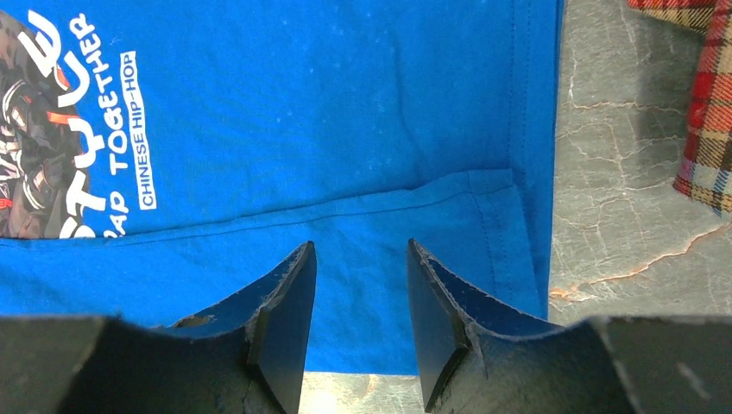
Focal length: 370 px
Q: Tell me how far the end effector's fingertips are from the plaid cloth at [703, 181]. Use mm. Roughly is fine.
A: 119 mm.
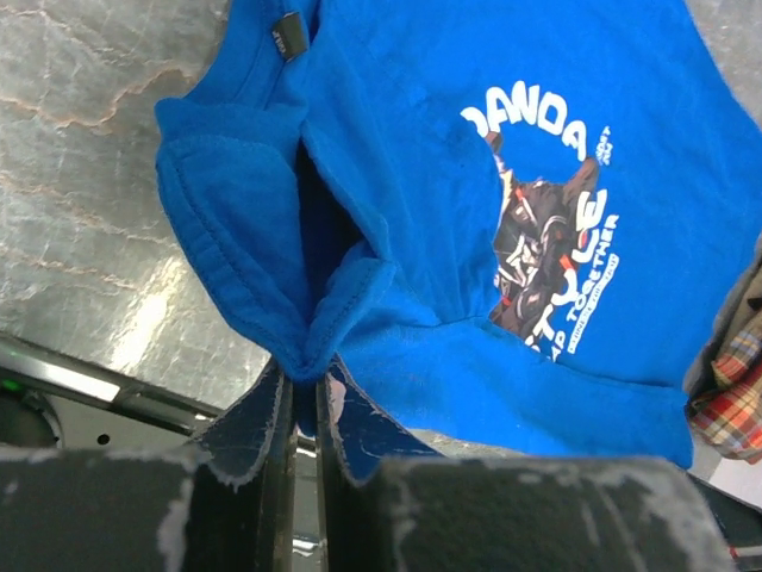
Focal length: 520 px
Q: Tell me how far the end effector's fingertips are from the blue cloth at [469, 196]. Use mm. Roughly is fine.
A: 216 mm.
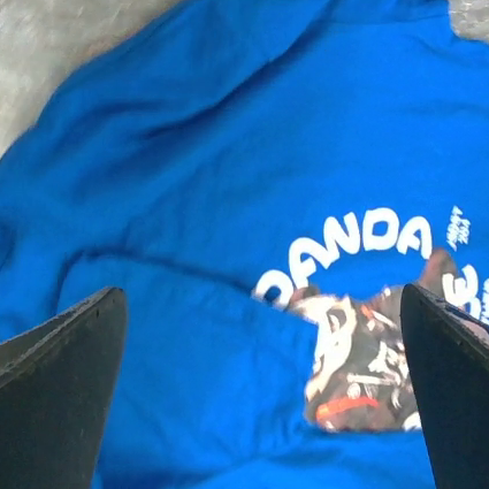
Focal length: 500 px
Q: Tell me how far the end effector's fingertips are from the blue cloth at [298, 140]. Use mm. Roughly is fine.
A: 169 mm.
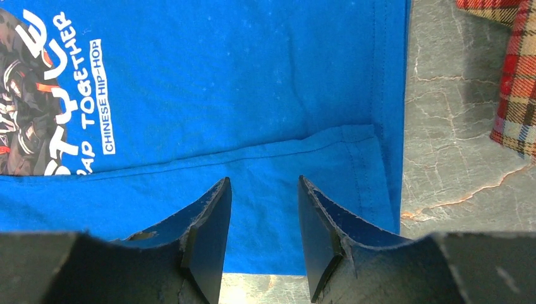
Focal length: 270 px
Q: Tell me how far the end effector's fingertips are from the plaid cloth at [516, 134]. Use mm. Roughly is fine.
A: 119 mm.
